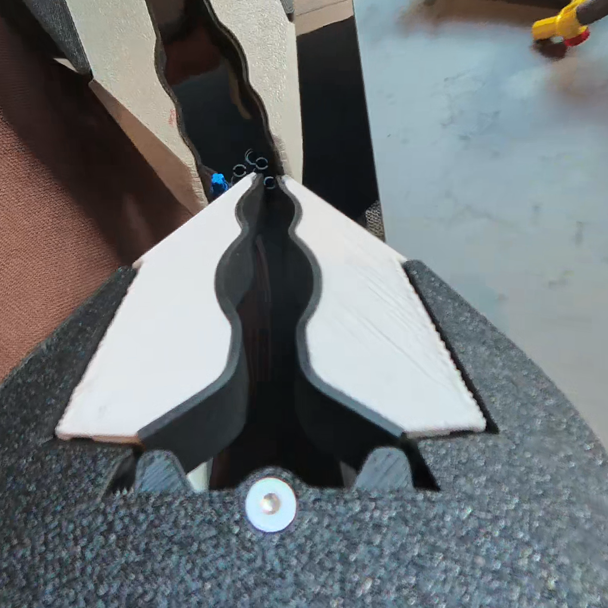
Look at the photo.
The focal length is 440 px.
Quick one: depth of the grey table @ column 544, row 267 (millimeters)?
143 millimetres
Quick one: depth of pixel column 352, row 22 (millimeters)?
211 millimetres
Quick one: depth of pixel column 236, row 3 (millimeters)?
132 millimetres
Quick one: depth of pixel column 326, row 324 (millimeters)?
84 millimetres
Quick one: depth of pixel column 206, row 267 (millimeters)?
93 millimetres
